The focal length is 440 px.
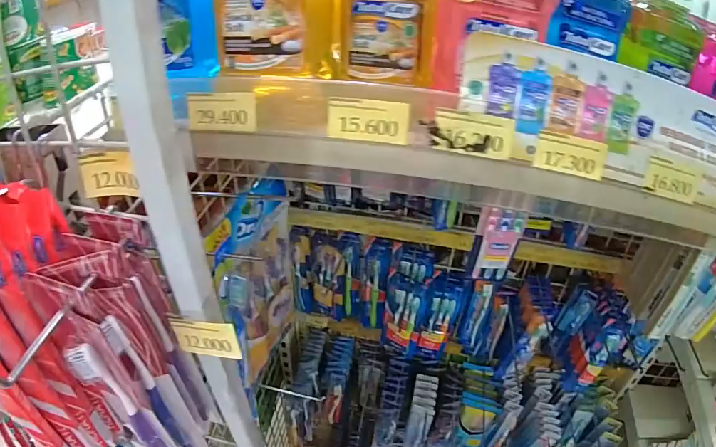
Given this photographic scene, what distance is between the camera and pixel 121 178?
224 mm

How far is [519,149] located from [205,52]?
233 mm

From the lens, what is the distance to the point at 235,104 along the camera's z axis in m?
0.284

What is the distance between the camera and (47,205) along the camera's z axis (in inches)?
8.28

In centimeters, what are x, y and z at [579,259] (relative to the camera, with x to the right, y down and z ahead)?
(43.2, 6.1, 77.5)

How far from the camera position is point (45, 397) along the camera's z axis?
23.1cm

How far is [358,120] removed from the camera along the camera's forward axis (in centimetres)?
27.7

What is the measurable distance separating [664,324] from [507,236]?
0.906ft

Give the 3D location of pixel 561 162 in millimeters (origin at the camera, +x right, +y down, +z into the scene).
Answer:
(135, -43, 267)

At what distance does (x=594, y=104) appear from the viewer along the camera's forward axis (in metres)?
0.248

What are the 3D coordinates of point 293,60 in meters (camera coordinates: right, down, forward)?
(-0.042, -0.110, 0.277)

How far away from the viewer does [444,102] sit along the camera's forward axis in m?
0.265

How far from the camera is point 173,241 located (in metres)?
0.227

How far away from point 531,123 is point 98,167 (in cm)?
26.5

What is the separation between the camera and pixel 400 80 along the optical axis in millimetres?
308
